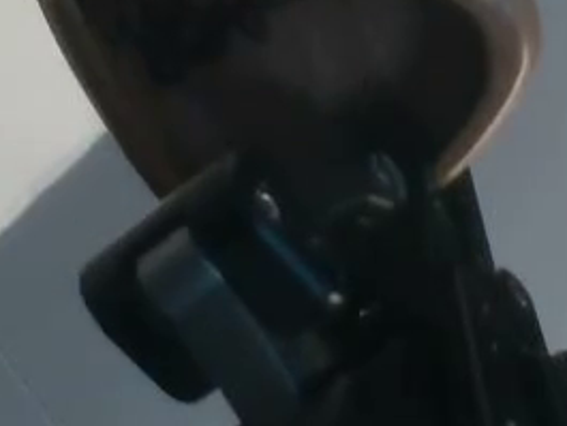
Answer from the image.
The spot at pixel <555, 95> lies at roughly 1.34 m from the camera.
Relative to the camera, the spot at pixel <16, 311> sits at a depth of 1.46 m.
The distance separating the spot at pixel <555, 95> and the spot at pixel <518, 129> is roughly 0.05 m.
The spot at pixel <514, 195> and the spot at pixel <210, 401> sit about 0.39 m from each other.
